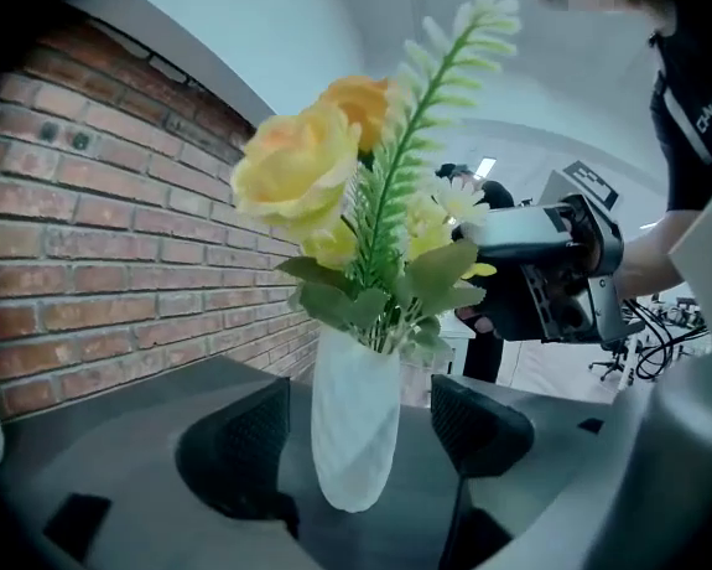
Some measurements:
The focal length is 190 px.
Input: closer one? point (303,408) / point (218,298)
a: point (218,298)
b: point (303,408)
Output: b
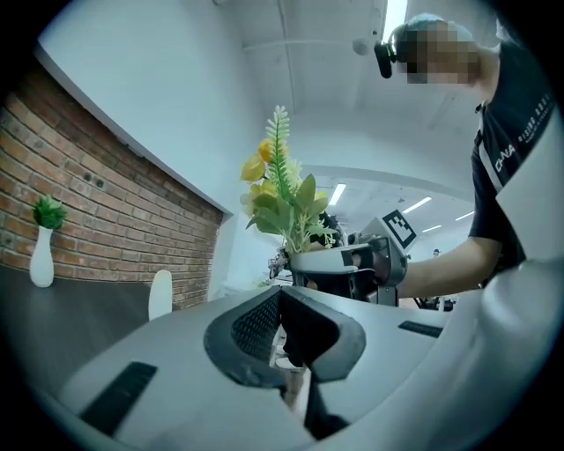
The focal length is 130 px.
Input: closer one? point (355,125) / point (214,284)
a: point (355,125)
b: point (214,284)
Output: b
